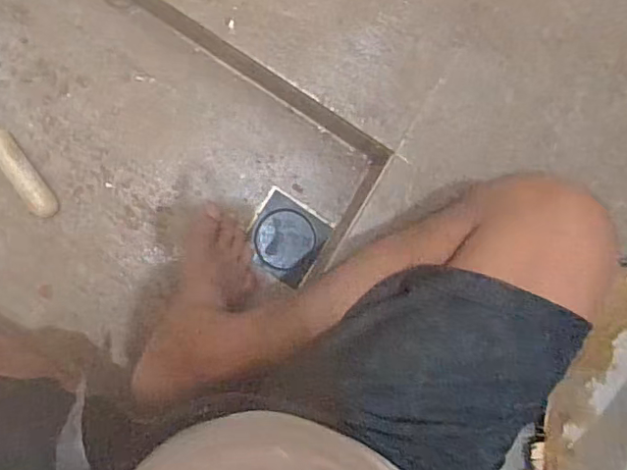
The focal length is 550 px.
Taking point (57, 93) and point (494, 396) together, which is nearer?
point (494, 396)

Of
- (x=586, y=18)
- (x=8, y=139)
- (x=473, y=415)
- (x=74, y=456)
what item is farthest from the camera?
(x=586, y=18)

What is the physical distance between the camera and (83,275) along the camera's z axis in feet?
2.264

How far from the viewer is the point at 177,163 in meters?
0.706

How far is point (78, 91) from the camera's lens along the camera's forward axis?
2.233 ft

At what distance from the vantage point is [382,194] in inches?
26.32

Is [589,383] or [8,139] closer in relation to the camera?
[8,139]

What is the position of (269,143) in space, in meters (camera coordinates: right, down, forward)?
(-0.060, -0.120, 0.726)

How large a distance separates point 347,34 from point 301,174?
18.6 cm

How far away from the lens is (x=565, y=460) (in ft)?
2.348

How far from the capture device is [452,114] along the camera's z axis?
686 millimetres

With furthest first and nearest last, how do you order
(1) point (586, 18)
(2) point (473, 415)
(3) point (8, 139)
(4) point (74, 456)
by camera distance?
(1) point (586, 18)
(3) point (8, 139)
(2) point (473, 415)
(4) point (74, 456)

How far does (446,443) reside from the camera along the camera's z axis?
502mm

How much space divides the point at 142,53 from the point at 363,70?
0.281 metres

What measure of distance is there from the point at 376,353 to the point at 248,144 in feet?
1.136

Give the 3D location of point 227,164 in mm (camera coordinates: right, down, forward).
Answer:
(-115, -92, 716)

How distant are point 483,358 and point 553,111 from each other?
1.199ft

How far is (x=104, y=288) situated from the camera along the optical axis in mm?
696

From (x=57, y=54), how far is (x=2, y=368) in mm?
395

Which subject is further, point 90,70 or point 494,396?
point 90,70

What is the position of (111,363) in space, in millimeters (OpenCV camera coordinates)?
(-262, 165, 696)

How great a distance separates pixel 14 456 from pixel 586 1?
0.772 meters

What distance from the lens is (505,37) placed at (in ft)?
2.245
